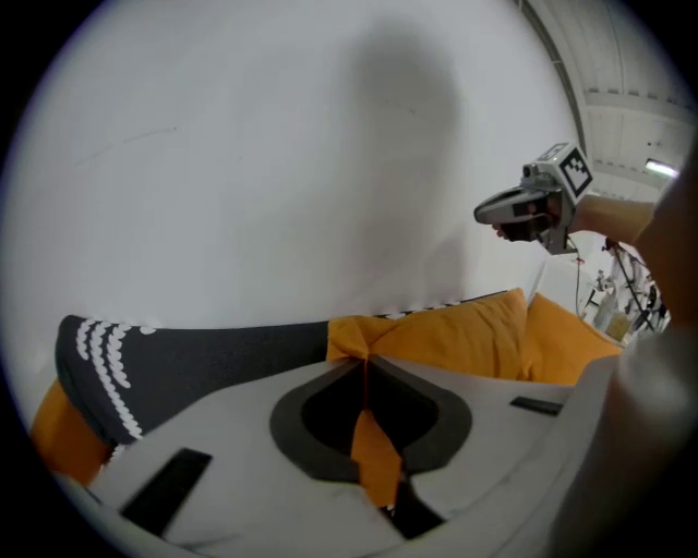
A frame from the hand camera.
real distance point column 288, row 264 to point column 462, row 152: 38 centimeters.
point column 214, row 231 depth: 17 centimeters.
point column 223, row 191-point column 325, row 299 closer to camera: Point column 223, row 191.
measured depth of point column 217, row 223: 16 centimeters.
